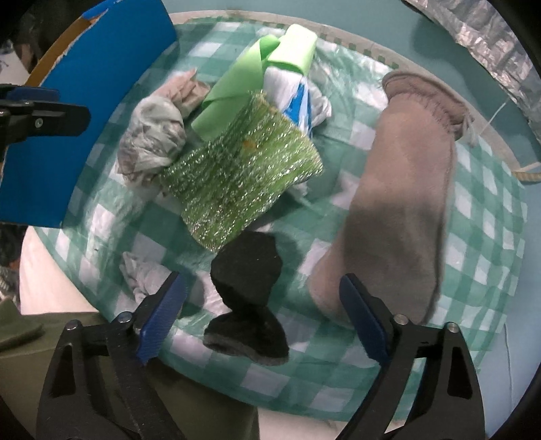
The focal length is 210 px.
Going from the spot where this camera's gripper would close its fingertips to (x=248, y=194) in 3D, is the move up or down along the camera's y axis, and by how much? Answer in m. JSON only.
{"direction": "up", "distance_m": 0.052}

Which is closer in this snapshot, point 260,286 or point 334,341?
point 260,286

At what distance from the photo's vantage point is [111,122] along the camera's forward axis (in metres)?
0.181

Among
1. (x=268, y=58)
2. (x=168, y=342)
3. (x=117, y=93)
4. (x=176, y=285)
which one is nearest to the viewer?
(x=176, y=285)

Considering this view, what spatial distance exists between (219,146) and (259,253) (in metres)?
0.077

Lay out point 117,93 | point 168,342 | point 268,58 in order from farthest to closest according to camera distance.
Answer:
point 117,93
point 168,342
point 268,58

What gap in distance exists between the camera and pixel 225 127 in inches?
6.18

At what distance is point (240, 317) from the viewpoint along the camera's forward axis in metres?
0.118

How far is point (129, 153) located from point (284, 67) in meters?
0.132

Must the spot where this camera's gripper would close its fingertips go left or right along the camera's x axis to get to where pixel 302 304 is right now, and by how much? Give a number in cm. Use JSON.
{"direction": "right", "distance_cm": 2.9}

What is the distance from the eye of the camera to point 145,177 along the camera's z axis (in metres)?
0.135

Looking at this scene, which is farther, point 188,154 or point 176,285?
point 188,154

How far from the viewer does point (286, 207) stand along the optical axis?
0.509 ft

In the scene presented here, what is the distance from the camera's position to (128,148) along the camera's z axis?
0.413 feet

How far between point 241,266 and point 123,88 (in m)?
0.248

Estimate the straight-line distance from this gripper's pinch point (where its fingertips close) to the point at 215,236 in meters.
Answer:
0.044

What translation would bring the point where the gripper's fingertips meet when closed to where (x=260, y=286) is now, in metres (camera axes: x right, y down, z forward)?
(-0.002, 0.002, -0.013)

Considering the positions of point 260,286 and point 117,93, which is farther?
point 117,93

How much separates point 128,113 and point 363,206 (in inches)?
9.82

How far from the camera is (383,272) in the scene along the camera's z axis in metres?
0.111

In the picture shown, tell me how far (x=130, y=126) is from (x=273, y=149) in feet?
0.380

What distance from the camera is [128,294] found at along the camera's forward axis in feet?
0.511

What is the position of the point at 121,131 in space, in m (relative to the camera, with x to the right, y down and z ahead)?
(-0.154, -0.096, 0.177)

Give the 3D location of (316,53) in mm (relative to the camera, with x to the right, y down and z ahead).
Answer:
(60, -182, 170)

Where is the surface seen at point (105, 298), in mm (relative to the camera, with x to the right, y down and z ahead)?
(-160, 81, 157)

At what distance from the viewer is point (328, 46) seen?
0.170 m

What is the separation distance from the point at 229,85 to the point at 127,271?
0.184m
